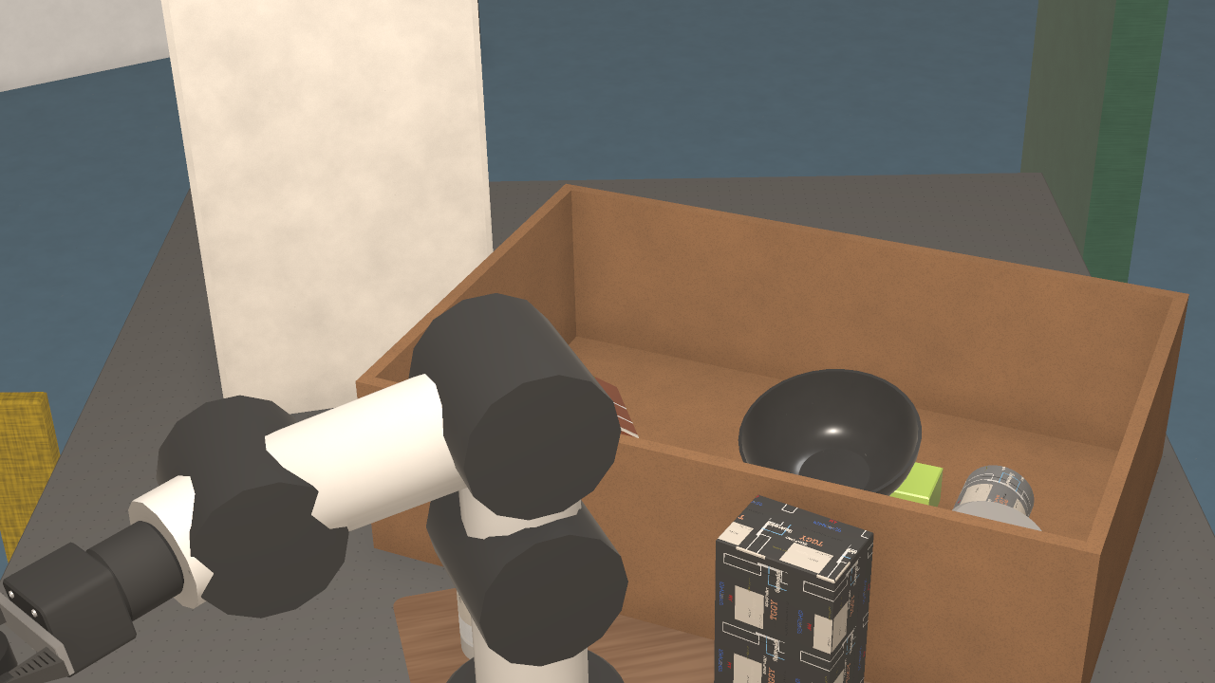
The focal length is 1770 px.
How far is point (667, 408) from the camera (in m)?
1.71
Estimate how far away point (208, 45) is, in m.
1.52
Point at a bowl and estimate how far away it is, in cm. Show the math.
Location: (834, 430)
Opposite edges: (751, 405), (920, 444)
Size in the image = √((920 − 751)² + (444 − 405)²) = 173 px
Real size ≈ 15.0 cm
Depth = focal length × real size / size in the image = 1770 × 15.0 / 173 = 153.5 cm
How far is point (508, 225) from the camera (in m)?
2.06
